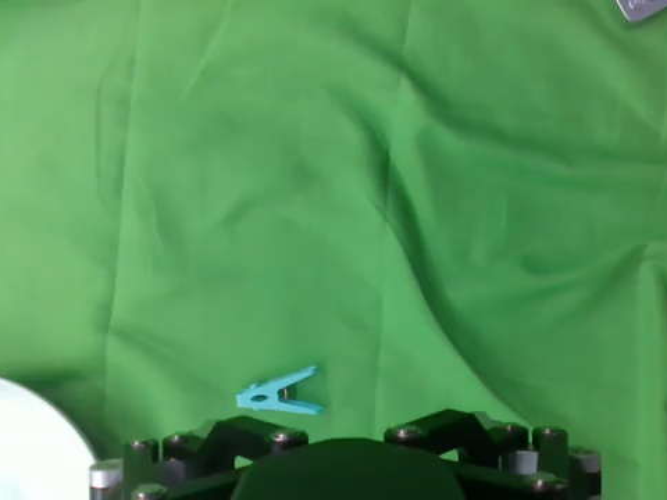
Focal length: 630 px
camera depth of the spot at (142, 327): 427 millimeters
clamp (x, y): (281, 392)
